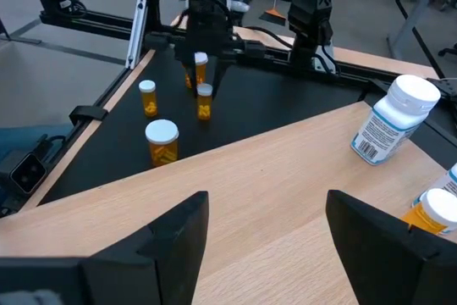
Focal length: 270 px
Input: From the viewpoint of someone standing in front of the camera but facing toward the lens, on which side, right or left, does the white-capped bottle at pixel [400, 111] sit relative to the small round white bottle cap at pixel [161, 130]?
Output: left
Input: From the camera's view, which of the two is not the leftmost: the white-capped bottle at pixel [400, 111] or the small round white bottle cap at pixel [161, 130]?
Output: the white-capped bottle
